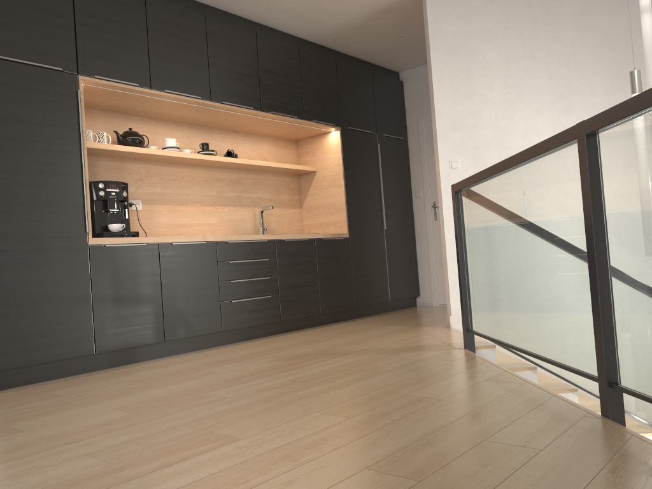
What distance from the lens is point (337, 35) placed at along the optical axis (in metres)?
5.31

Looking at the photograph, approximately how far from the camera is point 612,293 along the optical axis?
1846 mm

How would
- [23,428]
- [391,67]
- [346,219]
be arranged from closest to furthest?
[23,428] → [346,219] → [391,67]

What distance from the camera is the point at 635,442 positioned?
164 centimetres

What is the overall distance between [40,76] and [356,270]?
10.6 ft

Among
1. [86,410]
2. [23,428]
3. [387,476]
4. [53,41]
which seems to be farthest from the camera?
[53,41]

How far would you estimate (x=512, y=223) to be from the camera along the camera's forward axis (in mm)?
2622

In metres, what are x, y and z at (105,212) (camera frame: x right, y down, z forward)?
(-1.50, -0.22, 3.84)

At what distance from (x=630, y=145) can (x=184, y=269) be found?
10.3ft

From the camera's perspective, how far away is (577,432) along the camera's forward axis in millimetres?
1766

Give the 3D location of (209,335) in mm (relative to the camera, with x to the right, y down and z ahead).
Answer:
(-885, 692, 4277)

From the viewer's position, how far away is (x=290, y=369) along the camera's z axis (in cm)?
317

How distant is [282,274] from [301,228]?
1.16 meters

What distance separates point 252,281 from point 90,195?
1.41 meters

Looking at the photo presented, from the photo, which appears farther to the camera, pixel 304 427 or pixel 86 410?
pixel 86 410

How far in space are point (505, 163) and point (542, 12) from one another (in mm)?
2589

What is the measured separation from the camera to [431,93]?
4.50 meters

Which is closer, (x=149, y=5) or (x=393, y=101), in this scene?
(x=149, y=5)

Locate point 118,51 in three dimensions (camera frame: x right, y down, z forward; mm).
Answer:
(-1408, -1313, 3837)

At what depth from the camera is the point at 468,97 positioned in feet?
14.6

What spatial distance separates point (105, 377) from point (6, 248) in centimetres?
94

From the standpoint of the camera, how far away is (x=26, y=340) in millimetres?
3262

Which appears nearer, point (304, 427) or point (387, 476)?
point (387, 476)
